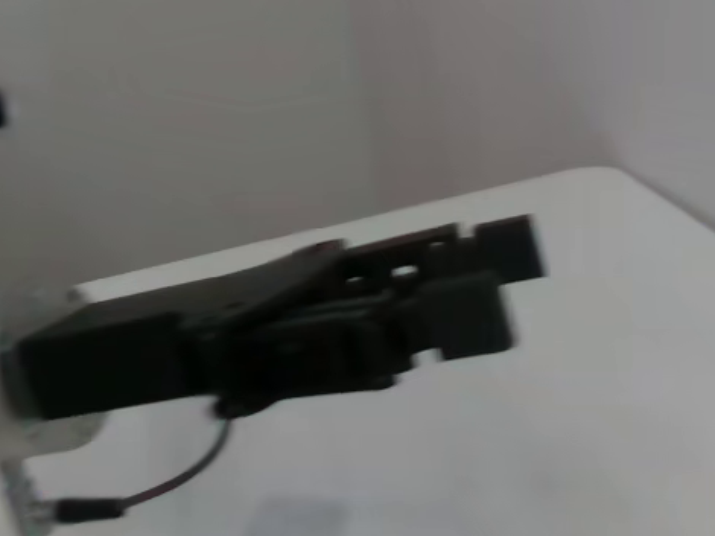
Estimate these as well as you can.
What's the distance to the surface at 589,392 from the camera position? -> 50.7 cm
What's the distance to the surface at 61,239 from the camera position? -> 94.2 cm
What's the distance to the surface at 435,107 from the camera position? -> 89.0 cm
What's the distance to the surface at 595,355 from the camera position? -> 53.3 cm
What's the distance to the surface at 174,61 from the camera position? -> 87.2 cm
What's the distance to the surface at 708,363 from the camera position? -> 51.0 cm
